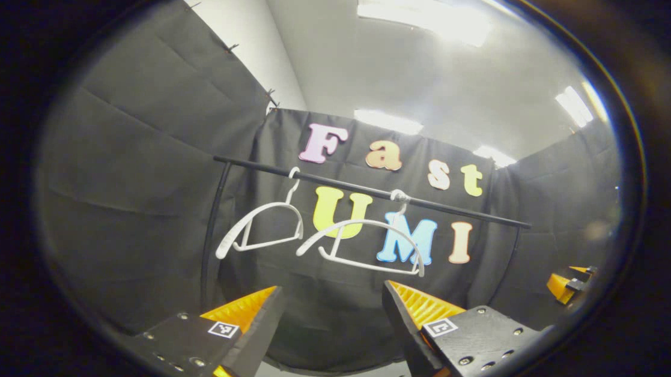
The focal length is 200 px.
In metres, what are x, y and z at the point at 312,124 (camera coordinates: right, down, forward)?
(-0.127, -0.416, 1.039)

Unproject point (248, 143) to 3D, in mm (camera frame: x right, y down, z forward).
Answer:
(-495, -298, 991)

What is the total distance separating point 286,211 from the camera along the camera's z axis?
0.882 meters

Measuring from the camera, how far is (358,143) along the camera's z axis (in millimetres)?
1041

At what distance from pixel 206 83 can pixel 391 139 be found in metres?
1.130

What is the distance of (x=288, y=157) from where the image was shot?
978 mm

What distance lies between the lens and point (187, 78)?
22.50 inches

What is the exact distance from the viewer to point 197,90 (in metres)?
0.681

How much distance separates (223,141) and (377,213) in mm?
960

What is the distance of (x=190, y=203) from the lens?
0.752 m

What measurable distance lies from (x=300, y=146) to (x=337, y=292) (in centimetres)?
87.9

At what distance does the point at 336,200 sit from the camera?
3.042 ft

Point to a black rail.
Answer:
(363,190)

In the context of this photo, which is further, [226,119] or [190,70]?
[226,119]

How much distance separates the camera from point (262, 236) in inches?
32.69

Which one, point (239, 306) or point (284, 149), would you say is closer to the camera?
point (239, 306)

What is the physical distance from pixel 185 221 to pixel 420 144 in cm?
136.3
